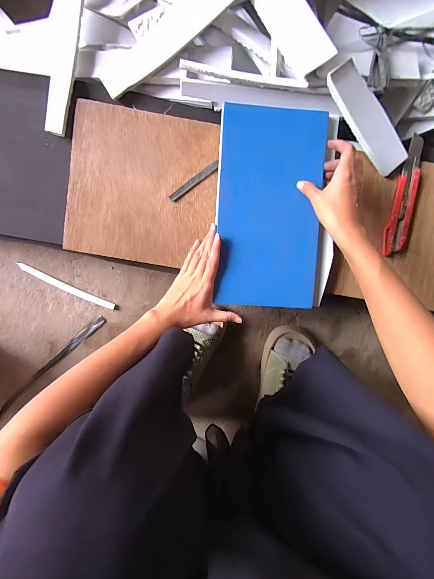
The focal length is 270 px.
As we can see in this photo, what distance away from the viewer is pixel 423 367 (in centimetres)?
26.4

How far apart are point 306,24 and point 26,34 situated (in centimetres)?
41.9

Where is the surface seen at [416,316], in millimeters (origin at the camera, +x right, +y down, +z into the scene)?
(202, 27, 272)

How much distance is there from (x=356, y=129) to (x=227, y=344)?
417 mm

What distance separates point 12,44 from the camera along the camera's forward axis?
422 mm

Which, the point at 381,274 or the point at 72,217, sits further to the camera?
the point at 72,217

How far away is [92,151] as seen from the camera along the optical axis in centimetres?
41.1

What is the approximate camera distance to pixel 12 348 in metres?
0.53

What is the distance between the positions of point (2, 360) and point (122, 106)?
1.728ft

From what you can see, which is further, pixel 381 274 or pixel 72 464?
pixel 381 274

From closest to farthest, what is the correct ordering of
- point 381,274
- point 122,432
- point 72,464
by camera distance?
point 72,464, point 122,432, point 381,274

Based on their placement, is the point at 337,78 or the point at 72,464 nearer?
the point at 72,464

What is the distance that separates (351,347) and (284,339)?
14.6cm

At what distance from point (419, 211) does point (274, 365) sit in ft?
1.14

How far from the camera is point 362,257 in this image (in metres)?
0.31

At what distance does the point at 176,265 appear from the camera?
43.3 cm

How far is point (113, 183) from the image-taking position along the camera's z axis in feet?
1.37

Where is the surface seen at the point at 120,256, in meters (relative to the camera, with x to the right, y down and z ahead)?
(-0.153, -0.053, 0.429)

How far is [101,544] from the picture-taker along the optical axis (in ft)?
0.45

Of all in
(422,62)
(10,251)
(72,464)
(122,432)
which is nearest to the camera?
(72,464)

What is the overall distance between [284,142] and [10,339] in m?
0.61

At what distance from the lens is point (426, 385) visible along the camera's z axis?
26.1 centimetres

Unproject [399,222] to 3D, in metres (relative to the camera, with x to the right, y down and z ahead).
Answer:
(0.283, -0.105, 0.418)
